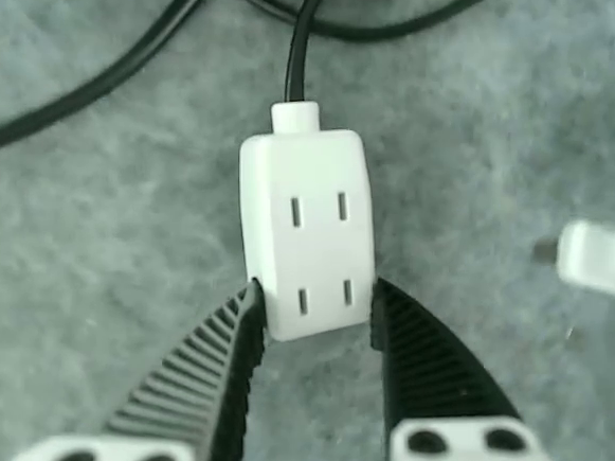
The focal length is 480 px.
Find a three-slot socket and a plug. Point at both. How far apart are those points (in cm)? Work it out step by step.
Three-slot socket: at (296, 212), depth ≈ 11.0 cm
Plug: at (304, 177), depth ≈ 11.0 cm
Gap across the image ≈ 0.8 cm
Depth gap = 11.0 - 11.0 = 0.0 cm
Straight-line distance = √(gap across the image² + depth gap²) = √(0.8² + 0.0²) = 0.8 cm
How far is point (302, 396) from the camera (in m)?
0.137
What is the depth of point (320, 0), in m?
0.122
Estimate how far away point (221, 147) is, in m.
0.124
